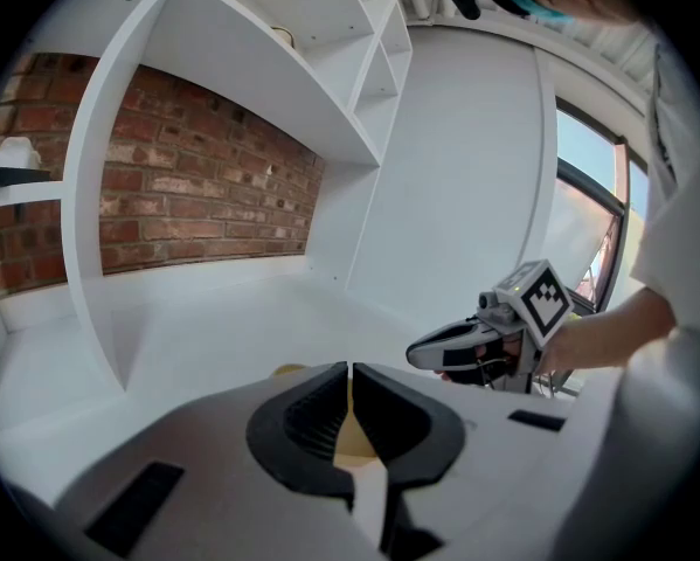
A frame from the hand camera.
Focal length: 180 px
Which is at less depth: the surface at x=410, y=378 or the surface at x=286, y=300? the surface at x=410, y=378
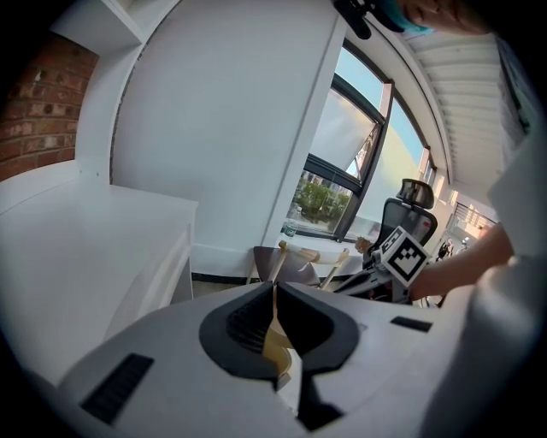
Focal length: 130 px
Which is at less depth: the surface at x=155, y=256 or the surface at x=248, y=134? the surface at x=155, y=256
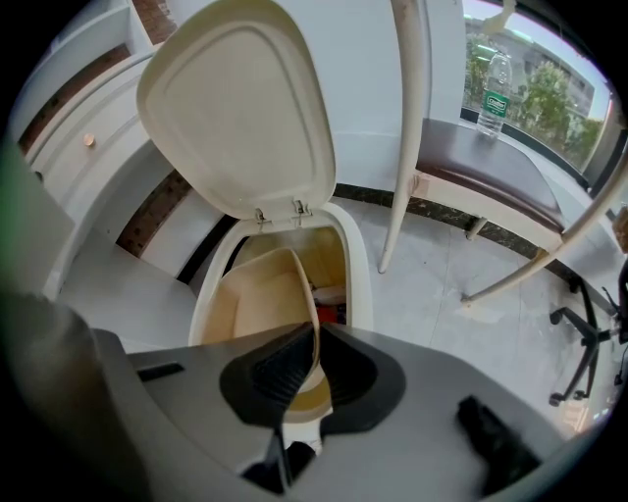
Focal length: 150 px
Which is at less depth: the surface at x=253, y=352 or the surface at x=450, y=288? the surface at x=253, y=352
